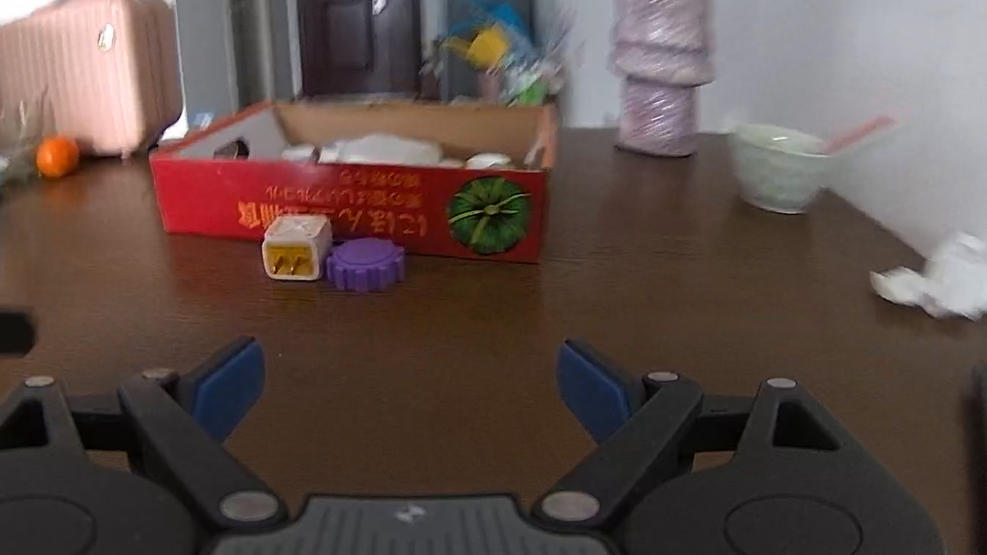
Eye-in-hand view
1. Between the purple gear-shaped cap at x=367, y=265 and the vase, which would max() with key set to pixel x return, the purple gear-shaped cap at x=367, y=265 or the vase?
The vase
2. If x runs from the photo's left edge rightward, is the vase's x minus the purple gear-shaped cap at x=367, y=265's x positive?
Yes
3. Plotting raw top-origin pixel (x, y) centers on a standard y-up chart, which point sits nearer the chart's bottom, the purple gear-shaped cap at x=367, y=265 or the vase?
The vase
